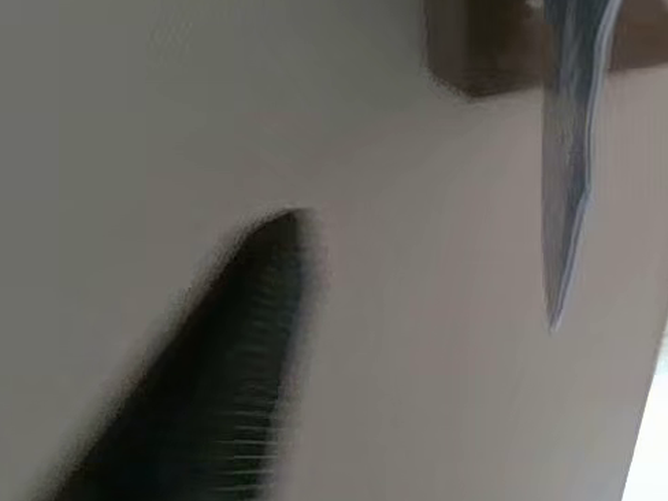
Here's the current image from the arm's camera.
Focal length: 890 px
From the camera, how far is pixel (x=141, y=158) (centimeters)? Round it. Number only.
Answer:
23
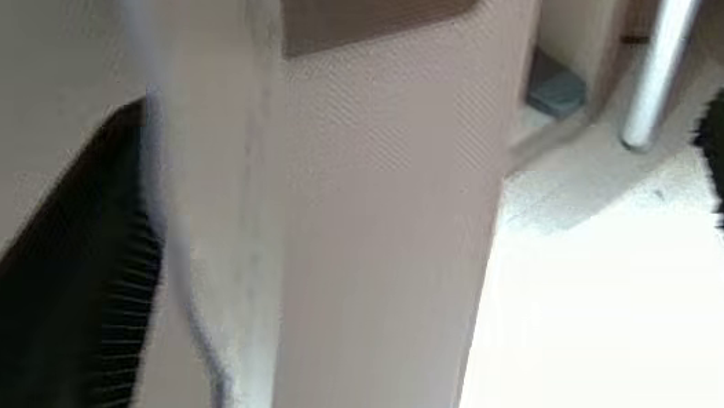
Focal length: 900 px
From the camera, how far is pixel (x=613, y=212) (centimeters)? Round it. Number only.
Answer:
125
